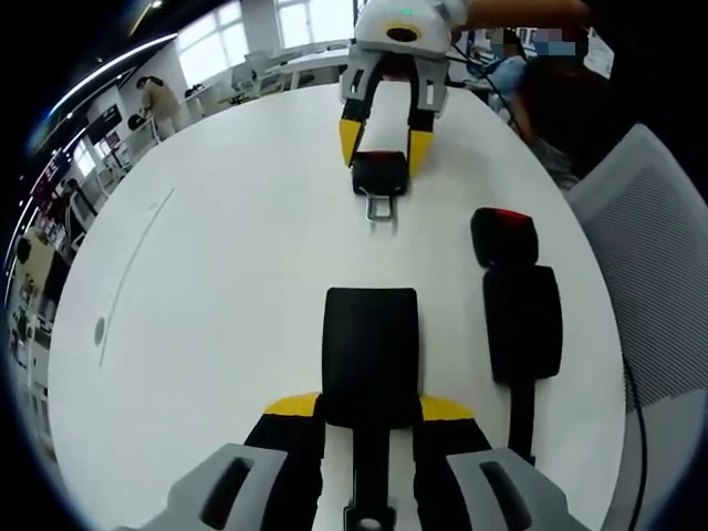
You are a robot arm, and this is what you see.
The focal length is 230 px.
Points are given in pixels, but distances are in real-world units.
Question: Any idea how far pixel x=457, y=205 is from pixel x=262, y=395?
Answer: 21.9 centimeters

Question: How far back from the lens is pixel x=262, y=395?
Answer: 12.9 centimeters

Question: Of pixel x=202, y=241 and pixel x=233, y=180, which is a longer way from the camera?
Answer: pixel x=233, y=180

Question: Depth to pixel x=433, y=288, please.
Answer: 15.8 centimeters

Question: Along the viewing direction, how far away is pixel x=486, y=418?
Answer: 11.5 centimeters

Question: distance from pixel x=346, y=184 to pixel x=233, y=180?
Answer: 15.1 centimeters

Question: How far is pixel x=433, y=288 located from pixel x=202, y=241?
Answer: 22.1 centimeters

